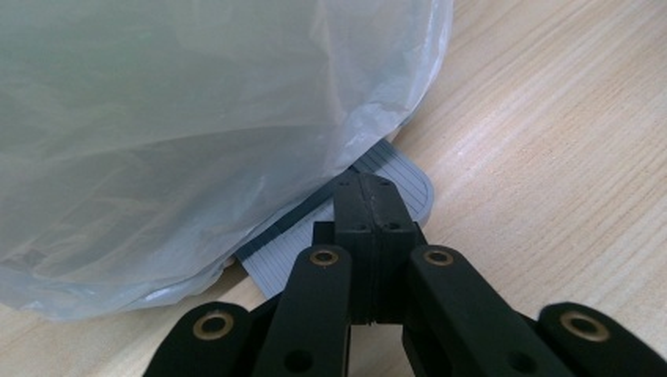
Query: Seen from the camera, which is farther off, point (486, 148) or point (372, 280)?
Result: point (486, 148)
Query: Seen from the camera, which is farther off, point (225, 104) or point (502, 47)?
Result: point (502, 47)
Query: Give me the range from the camera to point (365, 308). Give it in cm. Leave out the unit.
Result: 7.9
Query: what depth is point (408, 41) at
Give it in cm. Leave out the unit.
Result: 9.4
Query: Point (378, 250) is how far from point (225, 104), in cm? Leave out the unit.
Result: 4.3
Query: How far from the camera would you say point (378, 250) is, in cm? Leave out the unit.
Result: 7.4
Query: Calculate the distance from point (365, 308) to point (502, 47). Give it in cm. Leave out the unit.
Result: 15.4
Query: Length of the straight line joining point (372, 280) and point (408, 41), in cm? Leave out the unit.
Result: 6.5
